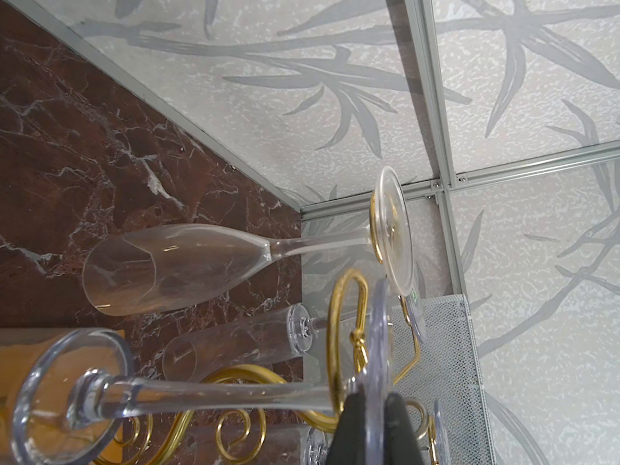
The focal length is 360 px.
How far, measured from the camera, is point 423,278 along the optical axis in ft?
2.717

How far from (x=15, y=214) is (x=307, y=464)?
330 millimetres

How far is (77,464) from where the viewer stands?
139 millimetres

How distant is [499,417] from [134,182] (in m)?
0.760

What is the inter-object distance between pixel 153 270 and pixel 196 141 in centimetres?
39.4

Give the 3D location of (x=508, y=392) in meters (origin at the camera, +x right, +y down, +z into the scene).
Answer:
(0.414, 0.311, 0.699)

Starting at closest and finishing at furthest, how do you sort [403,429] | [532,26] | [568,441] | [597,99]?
[403,429] → [532,26] → [597,99] → [568,441]

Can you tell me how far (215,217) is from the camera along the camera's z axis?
0.625 meters

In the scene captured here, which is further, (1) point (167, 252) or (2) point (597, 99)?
(2) point (597, 99)

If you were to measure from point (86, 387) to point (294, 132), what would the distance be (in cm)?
58.3

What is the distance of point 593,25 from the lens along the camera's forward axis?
1.385ft

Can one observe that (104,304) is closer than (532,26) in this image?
Yes

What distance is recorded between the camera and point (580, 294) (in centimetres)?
67.6

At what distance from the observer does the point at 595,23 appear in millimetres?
417

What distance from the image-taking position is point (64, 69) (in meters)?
0.432

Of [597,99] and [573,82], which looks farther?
[597,99]

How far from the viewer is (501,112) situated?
605mm

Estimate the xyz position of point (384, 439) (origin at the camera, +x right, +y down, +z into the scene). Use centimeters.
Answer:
(1.7, 4.1, 7.8)

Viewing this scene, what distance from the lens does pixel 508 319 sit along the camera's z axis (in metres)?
0.728

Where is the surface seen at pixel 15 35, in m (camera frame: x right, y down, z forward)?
(-0.277, -0.180, 0.394)

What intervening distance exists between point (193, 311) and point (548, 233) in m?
0.728

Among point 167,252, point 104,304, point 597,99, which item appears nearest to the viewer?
point 167,252

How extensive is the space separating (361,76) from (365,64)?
2.7 cm
